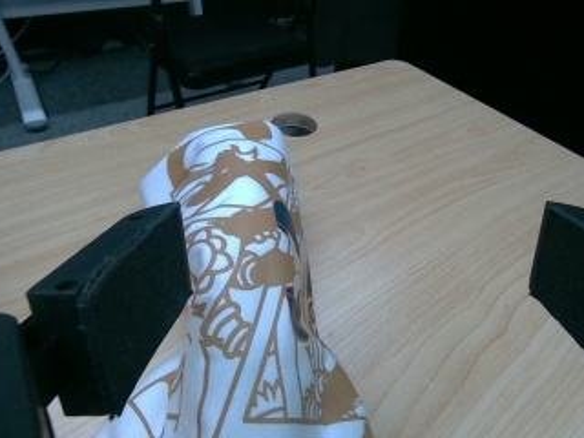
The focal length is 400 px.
What depth does the camera see the spot at pixel (196, 119) at? Tell me briefly. Answer: About 16.9 inches from the camera.
Say which is nearer to the lens: the spot at pixel (258, 84) or the spot at pixel (238, 188). Answer in a sentence. Answer: Pretty sure it's the spot at pixel (238, 188).
How much distance lies between the spot at pixel (123, 309) and the spot at pixel (358, 132), point to point? Answer in a sentence. Answer: My estimate is 15.1 inches.
Say whether the spot at pixel (123, 309) is located less than 2 inches from the camera that shot this. Answer yes or no. Answer: no
